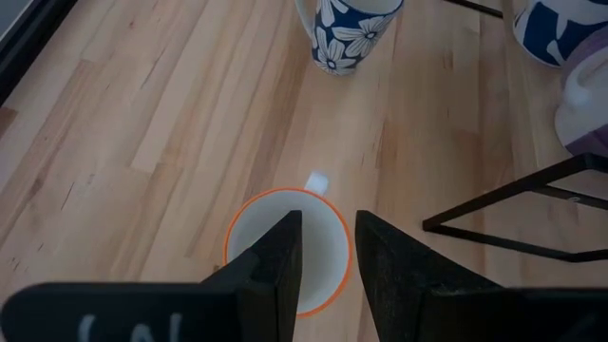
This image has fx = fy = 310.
Which is the farther of the orange-rimmed mug located at (326, 237) and the blue mug located at (347, 28) from the gripper's fingertips? Answer: The blue mug
Consider the blue mug located at (347, 28). Is the handle located at (577, 94) to its right or its left in the image? Answer: Right
On screen, relative to the handle located at (577, 94), is the blue mug located at (347, 28) up or down? Answer: Up
Benchmarked against the blue mug located at (347, 28), is the handle located at (577, 94) farther or closer from the viewer's standpoint? Answer: Closer
